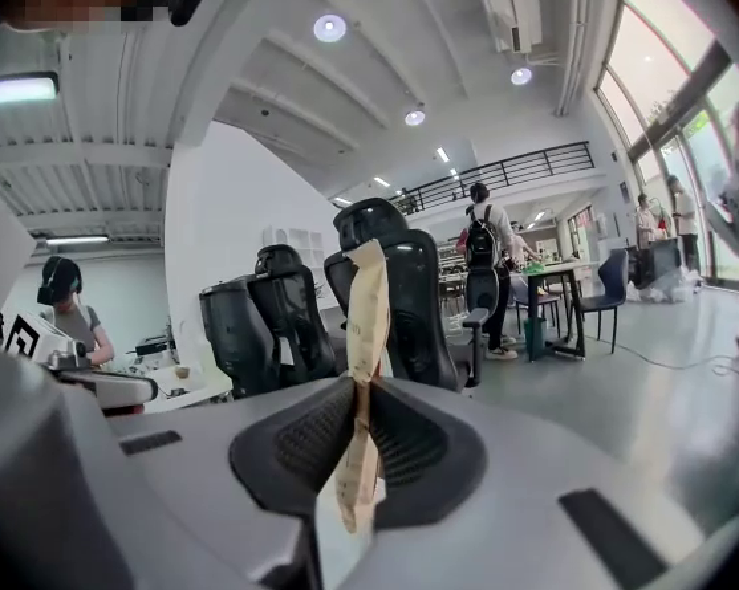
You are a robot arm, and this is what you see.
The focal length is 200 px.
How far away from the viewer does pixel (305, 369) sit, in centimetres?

The depth is 102.8 centimetres.

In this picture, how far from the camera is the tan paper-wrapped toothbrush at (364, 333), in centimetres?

It's 10.7 centimetres away.

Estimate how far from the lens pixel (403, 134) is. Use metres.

4.679 metres from the camera.

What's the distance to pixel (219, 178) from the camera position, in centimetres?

About 196.0 centimetres.

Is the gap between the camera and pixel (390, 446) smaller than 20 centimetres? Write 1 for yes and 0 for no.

1

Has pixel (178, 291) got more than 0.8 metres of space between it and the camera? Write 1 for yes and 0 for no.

1

